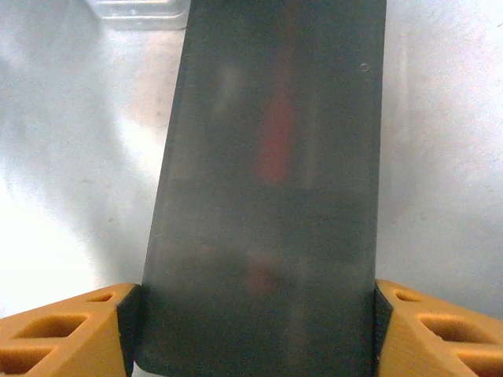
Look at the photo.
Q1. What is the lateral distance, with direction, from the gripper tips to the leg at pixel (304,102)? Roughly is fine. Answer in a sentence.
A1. I don't see a leg.

Q2. Point to the dark flat book, then give the depth in mm.
A2. (267,157), 94 millimeters

